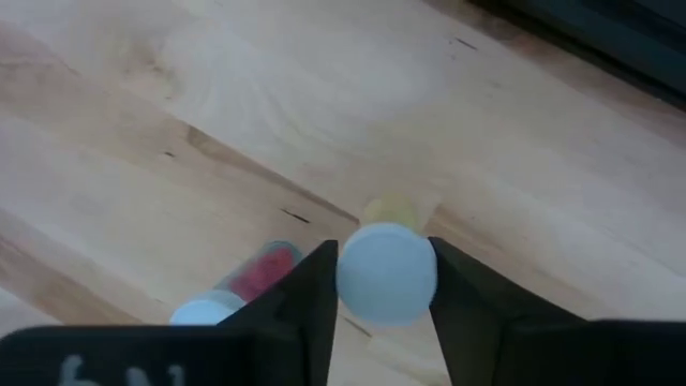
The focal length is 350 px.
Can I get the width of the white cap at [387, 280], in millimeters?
25
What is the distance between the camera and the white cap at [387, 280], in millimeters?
86
